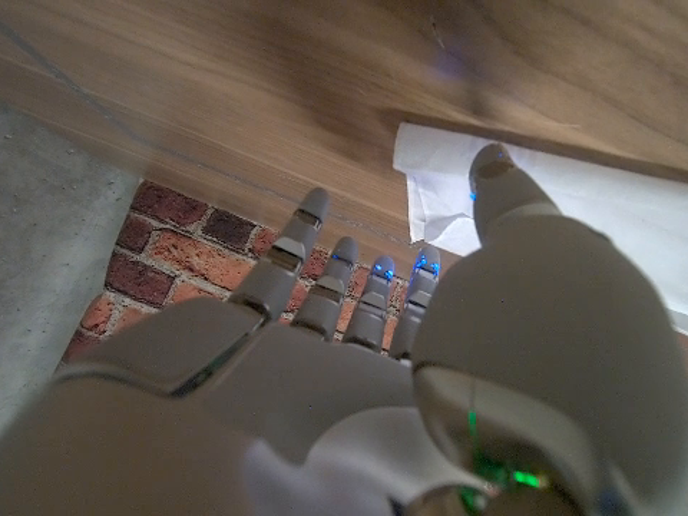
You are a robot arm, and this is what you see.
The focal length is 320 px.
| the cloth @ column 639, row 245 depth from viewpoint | 13.8 centimeters |
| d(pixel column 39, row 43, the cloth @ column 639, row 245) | 40.2 centimeters |
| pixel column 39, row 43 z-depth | 26.4 centimeters |
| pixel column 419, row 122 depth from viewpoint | 15.9 centimeters |
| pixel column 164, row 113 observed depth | 29.5 centimeters |
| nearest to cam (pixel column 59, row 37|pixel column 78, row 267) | pixel column 59, row 37 |
